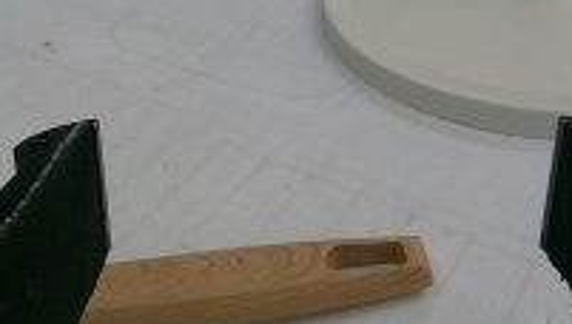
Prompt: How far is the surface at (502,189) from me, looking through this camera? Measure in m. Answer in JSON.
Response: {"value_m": 0.206}

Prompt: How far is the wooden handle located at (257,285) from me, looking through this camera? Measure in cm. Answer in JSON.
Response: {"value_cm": 16.7}

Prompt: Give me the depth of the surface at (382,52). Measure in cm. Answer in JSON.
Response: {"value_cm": 25.4}

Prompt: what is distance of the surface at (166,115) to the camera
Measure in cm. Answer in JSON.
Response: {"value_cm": 25.8}

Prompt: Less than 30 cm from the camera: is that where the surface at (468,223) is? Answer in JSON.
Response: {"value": true}

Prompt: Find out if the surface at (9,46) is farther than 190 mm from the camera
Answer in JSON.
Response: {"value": true}

